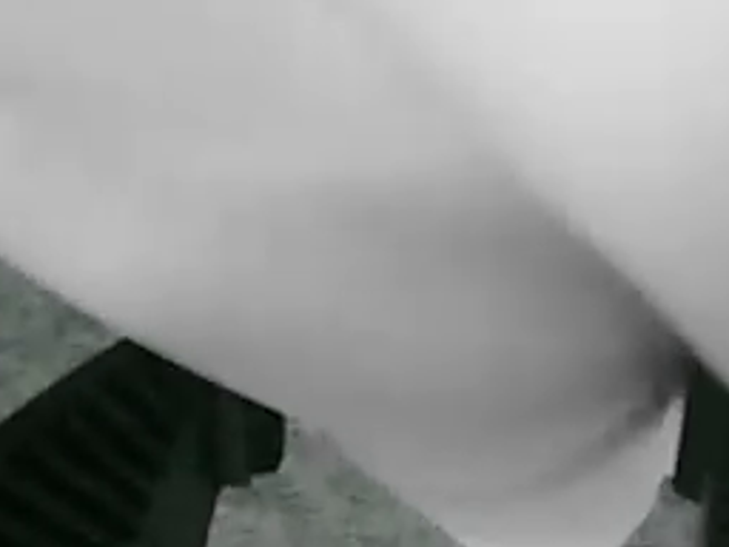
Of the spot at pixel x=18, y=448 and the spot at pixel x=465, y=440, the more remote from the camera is the spot at pixel x=465, y=440.
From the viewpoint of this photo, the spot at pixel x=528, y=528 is 13.5 cm away.
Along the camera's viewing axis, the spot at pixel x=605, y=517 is 13.5 cm out.
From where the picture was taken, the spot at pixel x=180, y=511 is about 10.9 cm away.
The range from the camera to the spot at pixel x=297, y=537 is 13.9 cm.
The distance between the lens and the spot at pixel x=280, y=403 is 12.0 cm.
